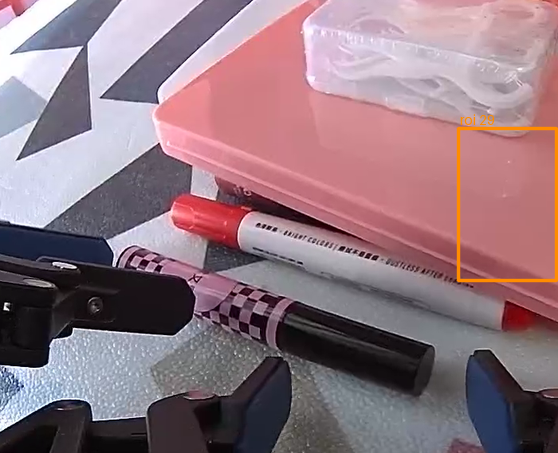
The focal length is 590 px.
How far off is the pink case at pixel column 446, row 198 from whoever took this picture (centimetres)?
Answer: 17
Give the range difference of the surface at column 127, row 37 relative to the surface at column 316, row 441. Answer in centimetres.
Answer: 26
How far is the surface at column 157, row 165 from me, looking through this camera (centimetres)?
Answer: 29
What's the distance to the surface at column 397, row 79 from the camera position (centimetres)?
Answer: 19
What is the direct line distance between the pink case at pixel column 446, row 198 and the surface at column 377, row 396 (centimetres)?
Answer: 6
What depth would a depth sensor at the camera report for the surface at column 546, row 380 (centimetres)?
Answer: 16
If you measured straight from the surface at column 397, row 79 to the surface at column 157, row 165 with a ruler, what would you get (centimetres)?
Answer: 15
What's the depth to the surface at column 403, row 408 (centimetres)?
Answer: 17
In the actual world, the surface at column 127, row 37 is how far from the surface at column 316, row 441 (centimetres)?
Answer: 35
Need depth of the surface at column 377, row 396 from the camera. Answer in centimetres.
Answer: 17
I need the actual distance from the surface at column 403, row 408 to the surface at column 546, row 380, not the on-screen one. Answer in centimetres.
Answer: 4
